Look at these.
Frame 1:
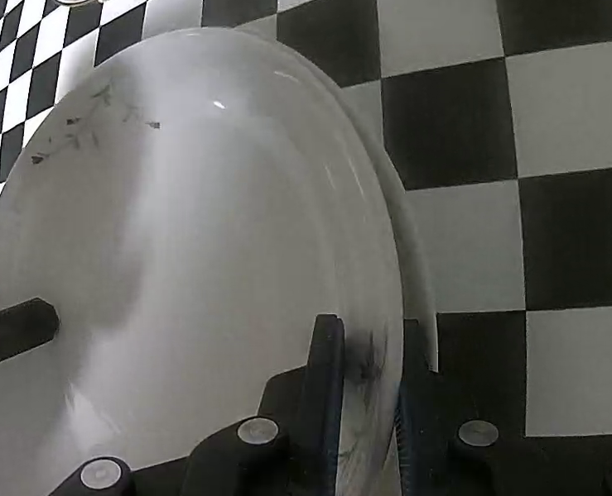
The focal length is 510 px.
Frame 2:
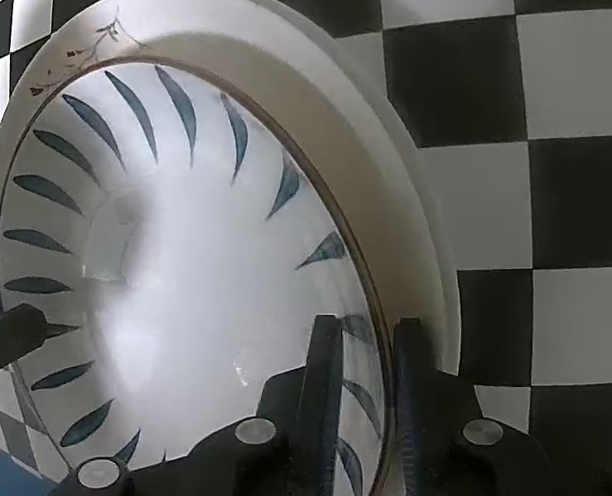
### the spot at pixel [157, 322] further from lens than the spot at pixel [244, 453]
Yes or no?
yes

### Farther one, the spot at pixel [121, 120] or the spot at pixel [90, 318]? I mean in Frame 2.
When the spot at pixel [121, 120] and the spot at pixel [90, 318] are compared by camera distance, the farther is the spot at pixel [90, 318].

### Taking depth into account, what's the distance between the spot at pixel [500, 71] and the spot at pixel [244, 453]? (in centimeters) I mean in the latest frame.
As the crow flies, the spot at pixel [500, 71] to the spot at pixel [244, 453] is 12.7 cm.

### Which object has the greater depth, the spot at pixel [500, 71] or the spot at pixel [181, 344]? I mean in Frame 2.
As for the spot at pixel [500, 71] and the spot at pixel [181, 344], the farther away is the spot at pixel [181, 344].

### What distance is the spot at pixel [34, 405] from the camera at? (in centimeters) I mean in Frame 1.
The spot at pixel [34, 405] is at a depth of 19.4 cm.

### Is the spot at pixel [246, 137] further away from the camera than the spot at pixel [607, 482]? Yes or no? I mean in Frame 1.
yes

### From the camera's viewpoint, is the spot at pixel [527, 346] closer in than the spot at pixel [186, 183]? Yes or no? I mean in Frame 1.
yes

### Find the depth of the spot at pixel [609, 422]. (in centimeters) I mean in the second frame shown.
As far as I can tell, the spot at pixel [609, 422] is 14.0 cm from the camera.

